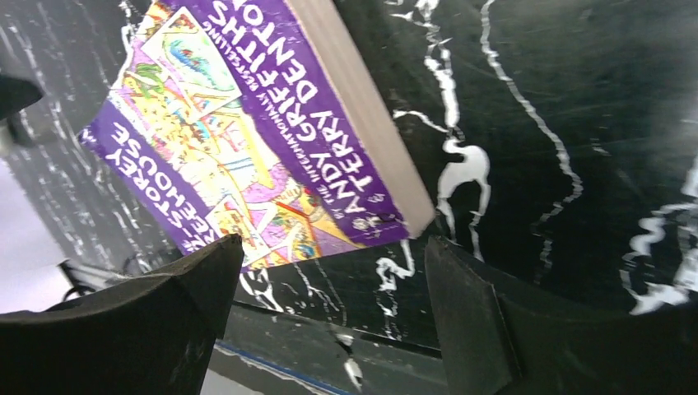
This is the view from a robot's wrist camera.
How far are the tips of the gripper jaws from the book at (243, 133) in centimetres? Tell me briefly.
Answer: The separation between the fingertips and the book at (243, 133) measures 6.5 centimetres.
